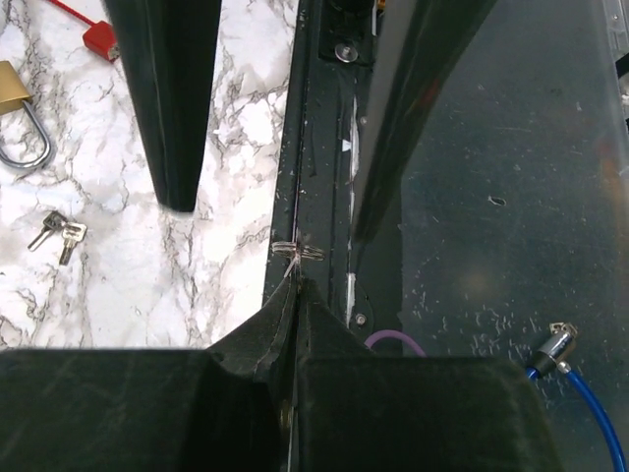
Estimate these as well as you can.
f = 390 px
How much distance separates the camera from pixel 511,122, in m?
It's about 0.536 m away.

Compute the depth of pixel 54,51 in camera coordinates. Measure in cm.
Around 40.7 cm.

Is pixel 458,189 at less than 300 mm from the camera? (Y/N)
N

